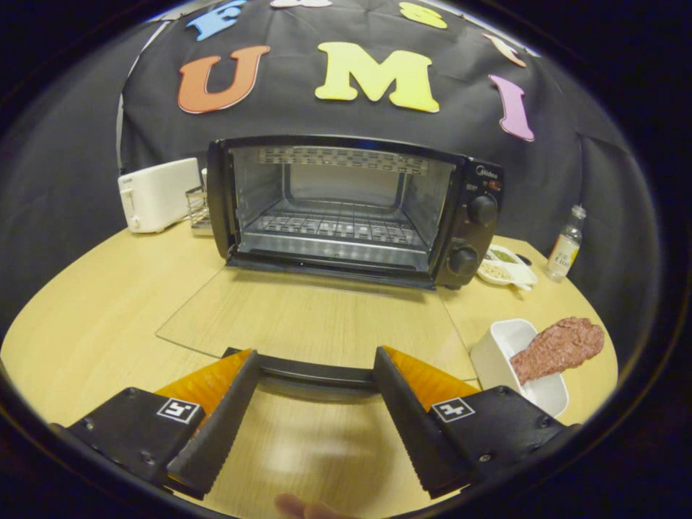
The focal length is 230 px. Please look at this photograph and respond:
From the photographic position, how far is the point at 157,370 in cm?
12.9

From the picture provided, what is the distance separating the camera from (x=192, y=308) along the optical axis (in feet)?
0.714

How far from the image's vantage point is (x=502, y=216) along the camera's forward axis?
2.123ft

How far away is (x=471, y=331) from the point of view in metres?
0.237

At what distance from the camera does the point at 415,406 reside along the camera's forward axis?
7.7 cm

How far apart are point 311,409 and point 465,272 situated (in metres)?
0.244

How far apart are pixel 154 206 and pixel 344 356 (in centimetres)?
49.9

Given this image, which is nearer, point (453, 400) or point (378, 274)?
point (453, 400)

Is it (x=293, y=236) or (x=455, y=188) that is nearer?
(x=455, y=188)

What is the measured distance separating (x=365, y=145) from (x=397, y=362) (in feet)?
0.730

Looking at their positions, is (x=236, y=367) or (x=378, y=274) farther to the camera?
(x=378, y=274)

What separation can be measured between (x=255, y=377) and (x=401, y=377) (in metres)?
0.089

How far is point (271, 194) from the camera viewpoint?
0.377 m

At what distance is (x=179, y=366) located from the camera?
0.142m

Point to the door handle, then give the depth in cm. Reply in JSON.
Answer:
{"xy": [316, 373], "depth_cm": 13.5}

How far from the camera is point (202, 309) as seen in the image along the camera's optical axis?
21.9 centimetres

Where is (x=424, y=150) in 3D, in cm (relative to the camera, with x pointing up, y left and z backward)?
(13.2, -8.8, -21.1)

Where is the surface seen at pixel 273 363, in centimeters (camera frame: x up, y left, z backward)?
(-8.2, 4.7, -13.7)
